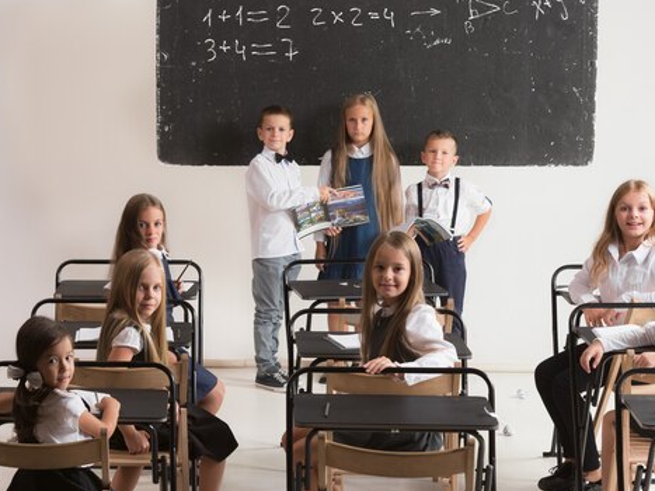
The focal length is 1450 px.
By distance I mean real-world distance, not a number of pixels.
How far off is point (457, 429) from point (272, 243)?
3.43m

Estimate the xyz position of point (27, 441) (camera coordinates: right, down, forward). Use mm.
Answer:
(-832, 542, 4016)

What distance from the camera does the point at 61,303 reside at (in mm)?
5903

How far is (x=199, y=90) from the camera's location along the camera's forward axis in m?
7.55

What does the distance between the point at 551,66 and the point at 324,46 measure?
46.5 inches

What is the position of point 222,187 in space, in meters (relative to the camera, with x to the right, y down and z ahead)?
(-0.56, -0.31, 7.67)

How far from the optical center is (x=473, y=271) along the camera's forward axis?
7.72 metres

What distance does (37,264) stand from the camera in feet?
25.6

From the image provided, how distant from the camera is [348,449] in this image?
3.69 metres

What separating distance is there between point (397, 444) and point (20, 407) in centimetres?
124

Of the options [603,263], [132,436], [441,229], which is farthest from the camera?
[441,229]

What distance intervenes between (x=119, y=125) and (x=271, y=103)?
816 millimetres

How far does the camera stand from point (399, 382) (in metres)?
4.47

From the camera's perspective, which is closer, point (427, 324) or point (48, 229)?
point (427, 324)

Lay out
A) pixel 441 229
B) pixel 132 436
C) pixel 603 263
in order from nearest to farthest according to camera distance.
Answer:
1. pixel 132 436
2. pixel 603 263
3. pixel 441 229

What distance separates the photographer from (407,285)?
16.1 ft

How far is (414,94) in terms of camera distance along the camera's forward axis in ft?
24.7

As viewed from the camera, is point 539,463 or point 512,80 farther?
point 512,80

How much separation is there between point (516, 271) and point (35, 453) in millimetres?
4371

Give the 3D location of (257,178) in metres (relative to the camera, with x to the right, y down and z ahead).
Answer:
(-0.35, -0.33, 7.25)

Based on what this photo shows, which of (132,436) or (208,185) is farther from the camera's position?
(208,185)

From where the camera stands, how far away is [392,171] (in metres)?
7.29

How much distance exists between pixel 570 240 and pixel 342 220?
1.28 metres
